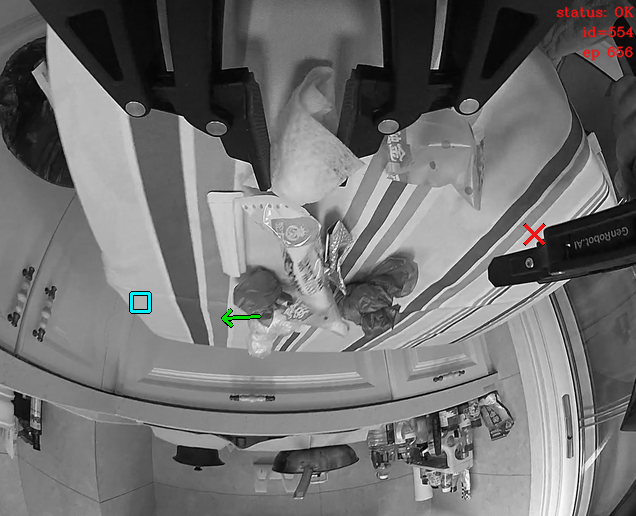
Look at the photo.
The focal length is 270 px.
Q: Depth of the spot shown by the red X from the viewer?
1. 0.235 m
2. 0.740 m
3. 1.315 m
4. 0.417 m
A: 1
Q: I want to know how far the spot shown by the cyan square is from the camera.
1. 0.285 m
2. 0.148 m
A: 1
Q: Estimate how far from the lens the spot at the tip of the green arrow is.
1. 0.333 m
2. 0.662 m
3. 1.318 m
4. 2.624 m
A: 1
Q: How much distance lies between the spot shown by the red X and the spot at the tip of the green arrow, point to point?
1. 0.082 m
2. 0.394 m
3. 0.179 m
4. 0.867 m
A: 2
